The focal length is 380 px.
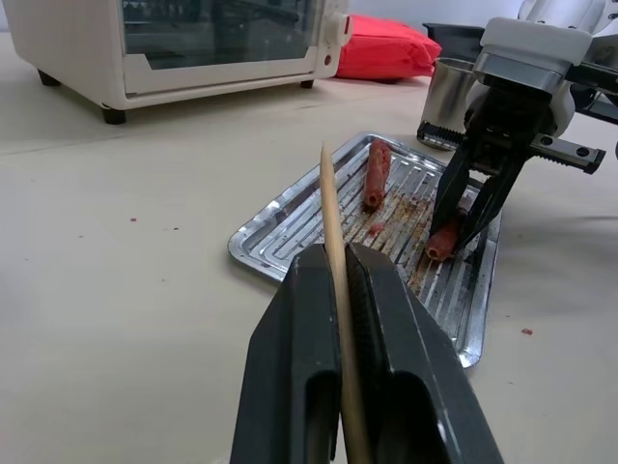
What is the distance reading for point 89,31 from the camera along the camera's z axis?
0.947 feet

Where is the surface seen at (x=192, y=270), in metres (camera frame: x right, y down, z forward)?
(-0.061, 0.019, 0.203)

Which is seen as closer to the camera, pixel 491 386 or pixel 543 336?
pixel 491 386

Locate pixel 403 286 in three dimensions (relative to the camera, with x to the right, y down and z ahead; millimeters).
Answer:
(18, 10, 74)

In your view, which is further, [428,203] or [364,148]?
[364,148]

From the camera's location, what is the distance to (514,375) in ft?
0.597

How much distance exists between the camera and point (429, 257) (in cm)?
24.9

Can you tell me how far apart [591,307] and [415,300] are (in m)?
0.233

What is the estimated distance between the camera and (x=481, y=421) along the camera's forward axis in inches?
2.17

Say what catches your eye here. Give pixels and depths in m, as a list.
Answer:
- wooden skewer (330, 222): 0.103 m

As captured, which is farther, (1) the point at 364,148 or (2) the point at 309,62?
(2) the point at 309,62

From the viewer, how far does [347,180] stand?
316 mm

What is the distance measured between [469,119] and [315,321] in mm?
249

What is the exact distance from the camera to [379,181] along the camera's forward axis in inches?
11.69

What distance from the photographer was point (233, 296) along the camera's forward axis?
0.194 metres

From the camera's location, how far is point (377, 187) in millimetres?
287

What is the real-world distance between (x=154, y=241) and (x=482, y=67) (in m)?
0.213

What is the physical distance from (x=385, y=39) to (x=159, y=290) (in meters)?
0.580
